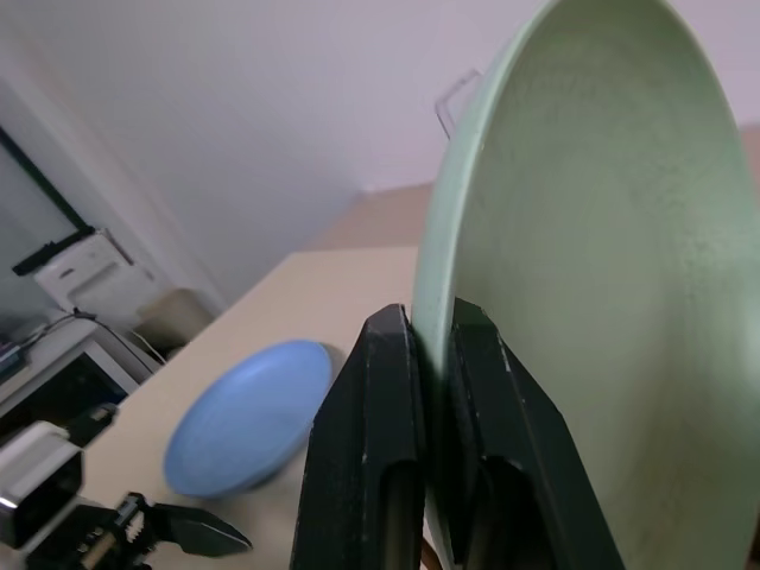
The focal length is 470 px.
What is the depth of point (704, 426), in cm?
16.9
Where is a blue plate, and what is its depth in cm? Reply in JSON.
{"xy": [249, 422], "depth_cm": 47.1}
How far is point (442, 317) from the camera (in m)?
0.075
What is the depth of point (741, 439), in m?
0.164
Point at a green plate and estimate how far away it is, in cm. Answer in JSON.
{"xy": [591, 216], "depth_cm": 14.9}
